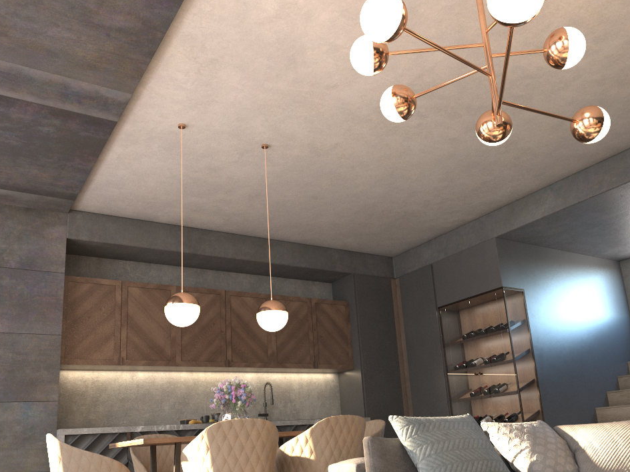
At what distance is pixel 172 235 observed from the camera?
20.7 ft

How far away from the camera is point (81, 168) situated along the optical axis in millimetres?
4958

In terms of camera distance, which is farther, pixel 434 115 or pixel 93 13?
pixel 434 115

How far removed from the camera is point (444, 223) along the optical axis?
22.5ft

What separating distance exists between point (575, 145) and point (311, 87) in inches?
99.5

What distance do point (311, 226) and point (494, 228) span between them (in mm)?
2016

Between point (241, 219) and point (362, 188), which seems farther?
point (241, 219)

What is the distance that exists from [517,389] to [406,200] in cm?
226

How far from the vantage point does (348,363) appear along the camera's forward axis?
7149 millimetres

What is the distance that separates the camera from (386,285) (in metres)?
7.68

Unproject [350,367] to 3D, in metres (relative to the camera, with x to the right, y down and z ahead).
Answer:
(0.43, 1.62, 7.13)

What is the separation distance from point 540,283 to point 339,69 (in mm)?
3947

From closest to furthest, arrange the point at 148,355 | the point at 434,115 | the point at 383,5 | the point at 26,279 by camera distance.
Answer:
1. the point at 383,5
2. the point at 434,115
3. the point at 26,279
4. the point at 148,355

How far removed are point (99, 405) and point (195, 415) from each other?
1014 millimetres

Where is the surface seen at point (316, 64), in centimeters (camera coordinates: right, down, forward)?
(1, -111, 394)

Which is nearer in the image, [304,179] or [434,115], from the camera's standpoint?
[434,115]

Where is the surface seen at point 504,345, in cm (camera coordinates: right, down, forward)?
(201, 116, 616)

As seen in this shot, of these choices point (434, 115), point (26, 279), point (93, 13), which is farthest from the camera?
point (26, 279)

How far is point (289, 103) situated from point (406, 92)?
55.7 inches

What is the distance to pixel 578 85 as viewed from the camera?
14.3ft

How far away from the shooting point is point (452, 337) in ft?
22.3

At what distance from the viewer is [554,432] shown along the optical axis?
3.25 m

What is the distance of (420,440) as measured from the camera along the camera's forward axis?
8.46ft
